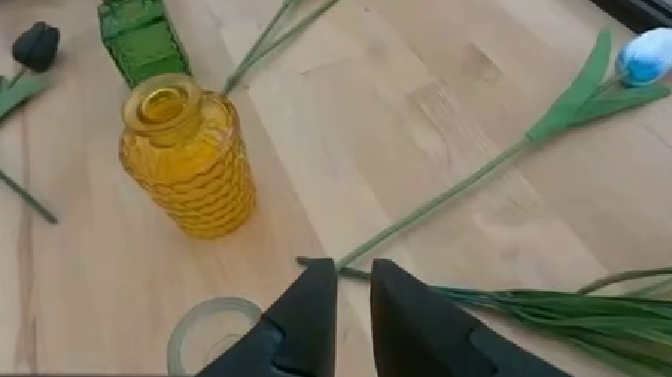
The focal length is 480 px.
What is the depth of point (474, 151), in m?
0.34
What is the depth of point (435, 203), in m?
0.31
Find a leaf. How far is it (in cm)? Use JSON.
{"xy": [555, 121], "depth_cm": 32.6}
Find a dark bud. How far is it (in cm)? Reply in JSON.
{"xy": [35, 43], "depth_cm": 44.4}
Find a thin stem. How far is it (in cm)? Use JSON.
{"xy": [432, 204], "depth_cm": 31.4}
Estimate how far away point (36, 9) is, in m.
0.53
